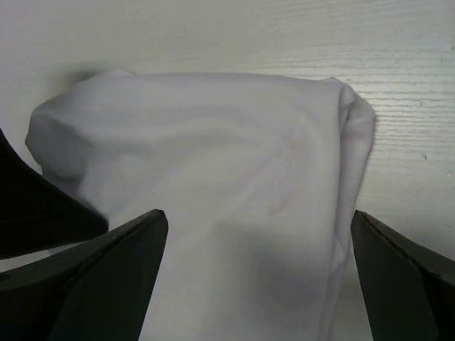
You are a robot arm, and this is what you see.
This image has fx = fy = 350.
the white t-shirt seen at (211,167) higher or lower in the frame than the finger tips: higher
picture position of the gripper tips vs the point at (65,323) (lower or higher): higher
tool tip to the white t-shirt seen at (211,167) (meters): 0.124
